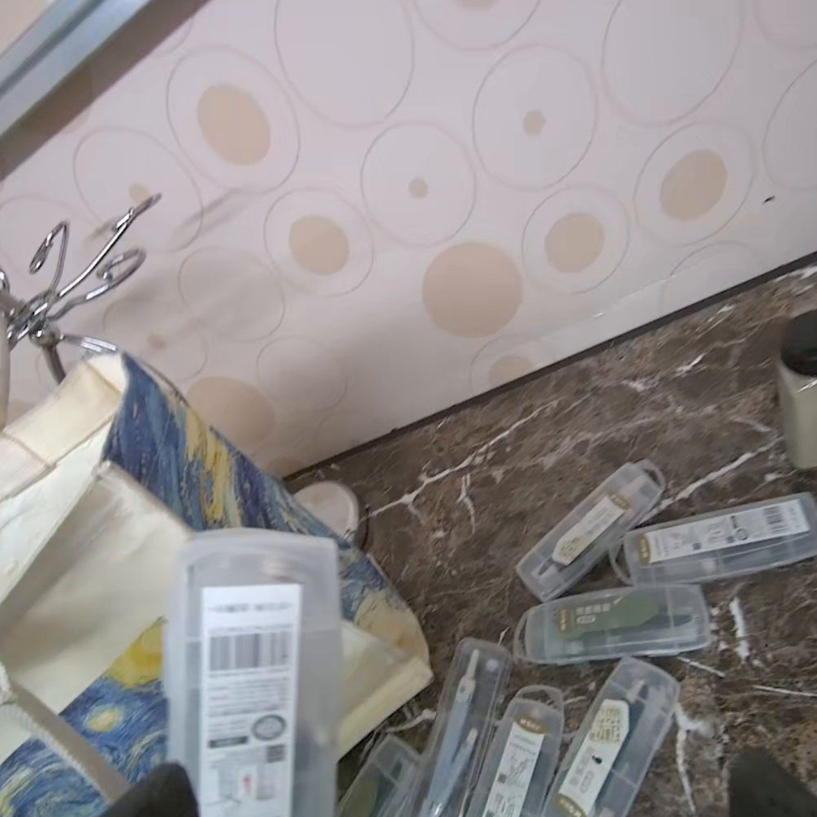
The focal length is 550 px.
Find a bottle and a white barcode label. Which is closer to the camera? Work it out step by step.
Bottle: pixel (816, 365), depth ≈ 32.8 cm
White barcode label: pixel (248, 635), depth ≈ 14.5 cm
Comparison: 14.5 < 32.8
Closer: white barcode label
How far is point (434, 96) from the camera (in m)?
0.44
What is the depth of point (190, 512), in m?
0.28
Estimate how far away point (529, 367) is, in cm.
62.6
